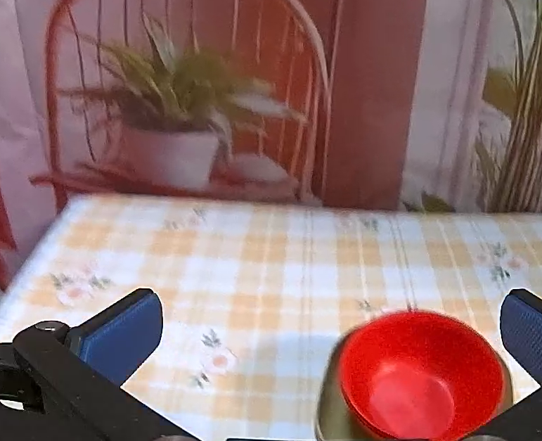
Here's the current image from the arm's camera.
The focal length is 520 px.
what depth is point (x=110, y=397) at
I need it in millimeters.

Approx. 77mm.

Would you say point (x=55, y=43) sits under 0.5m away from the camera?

No.

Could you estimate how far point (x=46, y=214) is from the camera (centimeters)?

Approx. 85.4cm.

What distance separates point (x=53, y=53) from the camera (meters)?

Approx. 0.693m.

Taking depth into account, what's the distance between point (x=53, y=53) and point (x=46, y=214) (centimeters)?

Approx. 28.9cm.

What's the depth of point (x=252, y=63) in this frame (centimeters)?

Approx. 66.6cm.

